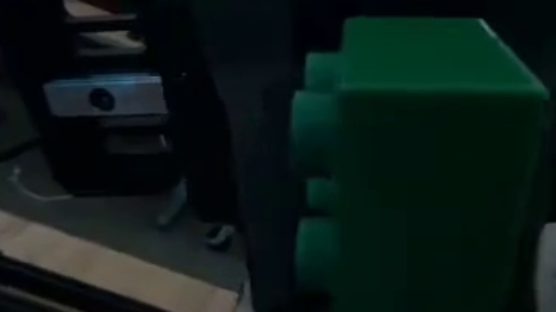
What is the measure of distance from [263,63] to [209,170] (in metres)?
0.034

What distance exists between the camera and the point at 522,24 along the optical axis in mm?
105

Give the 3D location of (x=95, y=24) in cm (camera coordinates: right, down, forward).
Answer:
(-4.6, -3.3, 14.8)

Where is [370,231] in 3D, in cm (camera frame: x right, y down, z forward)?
(1.0, 0.8, 5.8)

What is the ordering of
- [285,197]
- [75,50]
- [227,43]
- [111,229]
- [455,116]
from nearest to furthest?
[455,116] < [285,197] < [227,43] < [75,50] < [111,229]

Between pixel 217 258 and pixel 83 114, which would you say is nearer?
pixel 83 114

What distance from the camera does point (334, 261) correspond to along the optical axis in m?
0.063

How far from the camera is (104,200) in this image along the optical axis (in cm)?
272.1

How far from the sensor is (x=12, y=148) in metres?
2.954

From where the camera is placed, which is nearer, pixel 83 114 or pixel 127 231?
pixel 83 114

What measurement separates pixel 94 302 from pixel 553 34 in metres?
0.525

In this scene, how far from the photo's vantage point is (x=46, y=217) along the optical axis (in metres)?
2.398

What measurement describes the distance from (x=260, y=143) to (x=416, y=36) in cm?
3.5

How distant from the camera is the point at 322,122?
0.208 feet

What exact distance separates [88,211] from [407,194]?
8.766ft

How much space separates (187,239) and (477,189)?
8.553 feet

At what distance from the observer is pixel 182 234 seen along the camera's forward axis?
103.74 inches

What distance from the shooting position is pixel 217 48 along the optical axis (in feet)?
0.371

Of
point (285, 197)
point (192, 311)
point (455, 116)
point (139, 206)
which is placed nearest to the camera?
point (455, 116)

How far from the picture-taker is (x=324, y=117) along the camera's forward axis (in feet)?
0.208

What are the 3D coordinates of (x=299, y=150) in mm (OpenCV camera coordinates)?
(3, -1, 65)

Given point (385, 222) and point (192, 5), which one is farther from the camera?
point (192, 5)

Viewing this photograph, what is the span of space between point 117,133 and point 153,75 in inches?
0.90
